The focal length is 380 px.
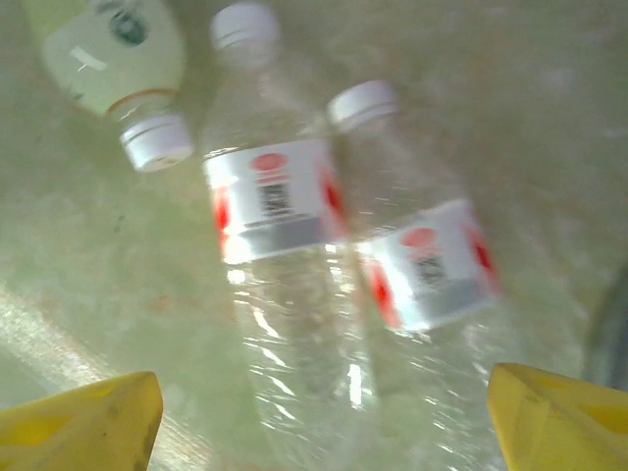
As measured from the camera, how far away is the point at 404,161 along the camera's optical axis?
0.765 ft

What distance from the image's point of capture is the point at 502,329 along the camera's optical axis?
24.6 cm

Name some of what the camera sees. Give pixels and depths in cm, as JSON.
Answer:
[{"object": "green-label bottle", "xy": [107, 43], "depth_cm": 16.2}]

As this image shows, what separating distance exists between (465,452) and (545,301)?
0.367 feet

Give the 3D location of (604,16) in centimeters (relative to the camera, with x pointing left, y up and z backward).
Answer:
(-18.5, 14.1, -24.3)

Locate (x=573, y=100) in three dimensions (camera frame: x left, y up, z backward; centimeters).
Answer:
(-16.6, 8.8, -24.4)

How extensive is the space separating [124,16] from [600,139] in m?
0.283

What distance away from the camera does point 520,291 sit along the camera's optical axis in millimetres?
246

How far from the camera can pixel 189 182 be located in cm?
22.4

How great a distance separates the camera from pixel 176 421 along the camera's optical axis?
22.9 centimetres

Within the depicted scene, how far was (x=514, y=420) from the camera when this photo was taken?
0.082m

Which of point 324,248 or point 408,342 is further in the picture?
point 408,342

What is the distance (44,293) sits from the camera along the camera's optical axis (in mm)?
219

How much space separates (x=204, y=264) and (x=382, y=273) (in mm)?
108

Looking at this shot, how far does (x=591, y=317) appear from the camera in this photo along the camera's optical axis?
25.2 centimetres

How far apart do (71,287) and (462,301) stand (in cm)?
21.5

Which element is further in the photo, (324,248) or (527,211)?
(527,211)

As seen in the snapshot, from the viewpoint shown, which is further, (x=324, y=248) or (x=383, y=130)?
(x=383, y=130)
